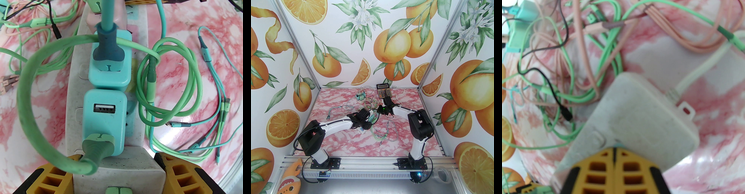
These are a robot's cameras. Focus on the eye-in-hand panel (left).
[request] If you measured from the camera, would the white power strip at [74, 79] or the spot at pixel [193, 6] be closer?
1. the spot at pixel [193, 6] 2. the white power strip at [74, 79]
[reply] 2
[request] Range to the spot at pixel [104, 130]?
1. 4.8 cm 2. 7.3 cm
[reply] 2
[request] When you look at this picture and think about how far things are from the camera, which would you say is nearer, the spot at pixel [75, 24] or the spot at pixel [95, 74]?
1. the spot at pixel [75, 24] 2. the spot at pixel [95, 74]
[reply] 2
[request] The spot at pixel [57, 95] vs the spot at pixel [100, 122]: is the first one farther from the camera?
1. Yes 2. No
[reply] 1
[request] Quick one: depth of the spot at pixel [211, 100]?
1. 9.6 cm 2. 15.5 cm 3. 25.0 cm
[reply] 2
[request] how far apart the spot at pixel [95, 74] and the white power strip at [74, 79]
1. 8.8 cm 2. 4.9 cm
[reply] 2
